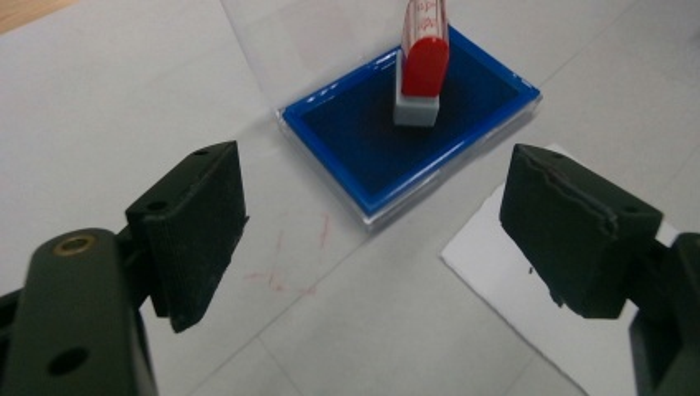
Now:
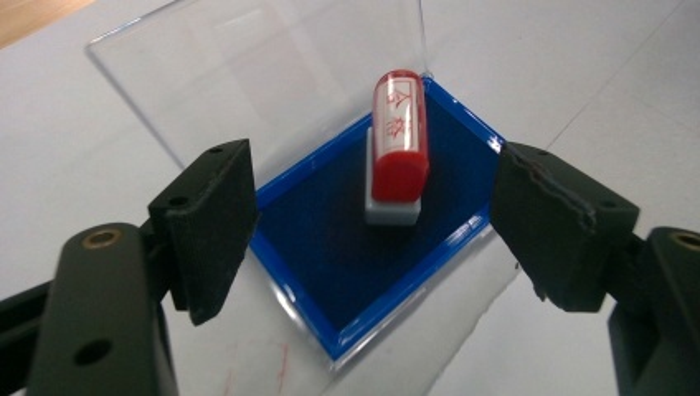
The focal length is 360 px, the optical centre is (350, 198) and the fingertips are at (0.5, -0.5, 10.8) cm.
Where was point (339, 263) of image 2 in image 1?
[372, 149]
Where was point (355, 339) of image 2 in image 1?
[387, 200]
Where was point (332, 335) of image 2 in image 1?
[368, 198]
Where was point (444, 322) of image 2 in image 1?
[458, 202]
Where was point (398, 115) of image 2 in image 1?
[426, 16]
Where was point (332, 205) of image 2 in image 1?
[366, 109]
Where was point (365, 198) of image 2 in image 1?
[395, 97]
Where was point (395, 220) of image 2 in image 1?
[418, 118]
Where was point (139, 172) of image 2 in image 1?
[205, 90]
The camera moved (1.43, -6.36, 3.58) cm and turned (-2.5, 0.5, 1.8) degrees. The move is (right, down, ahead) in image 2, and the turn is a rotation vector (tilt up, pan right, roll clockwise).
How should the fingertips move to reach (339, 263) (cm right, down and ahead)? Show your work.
Same point in image 1: (372, 149)
Lens distortion: small
Corrected for the turn = (372, 149) rotated by (2.5, -0.5, -1.8) degrees = (367, 132)
Disparity in y = 132 − 263 = -131 px
Pixels from centre = 132 − 198 = -66 px
Depth = (focal length × move down − pixels from centre × move ahead) ÷ disparity = (360 × (-6.36) − (-66) × 3.58) ÷ (-131) = (-2289.6 − (-236.28)) ÷ (-131) = -2053.32 ÷ (-131) = 15.7 cm
Right of the camera = (x − centre x) × depth ÷ focal length = (339 − 350) × 15.7 ÷ 360 = -0.5 cm
Down from the camera = (y − centre y) × depth ÷ focal length = (263 − 198) × 15.7 ÷ 360 = 2.8 cm
Offset = (right, down, depth) − fingertips = (-0.5, 2.8, 15.7) − (0.5, -0.5, 10.8) = (-1.0, 3.3, 4.9) cm
If I closed now, would that point be between the fingertips? no
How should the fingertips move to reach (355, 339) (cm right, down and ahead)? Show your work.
Same point in image 1: (387, 200)
Lens distortion: small
Corrected for the turn = (387, 200) rotated by (2.5, -0.5, -1.8) degrees = (384, 183)
Disparity in y = 183 − 339 = -156 px
Pixels from centre = 183 − 198 = -15 px
Depth = (focal length × move down − pixels from centre × move ahead) ÷ disparity = (360 × (-6.36) − (-15) × 3.58) ÷ (-156) = (-2289.6 − (-53.7)) ÷ (-156) = -2235.9 ÷ (-156) = 14.3 cm
Right of the camera = (x − centre x) × depth ÷ focal length = (355 − 350) × 14.3 ÷ 360 = 0.2 cm
Down from the camera = (y − centre y) × depth ÷ focal length = (339 − 198) × 14.3 ÷ 360 = 5.6 cm
Offset = (right, down, depth) − fingertips = (0.2, 5.6, 14.3) − (0.5, -0.5, 10.8) = (-0.3, 6.1, 3.5) cm
If I closed now, would that point be between the fingertips? no
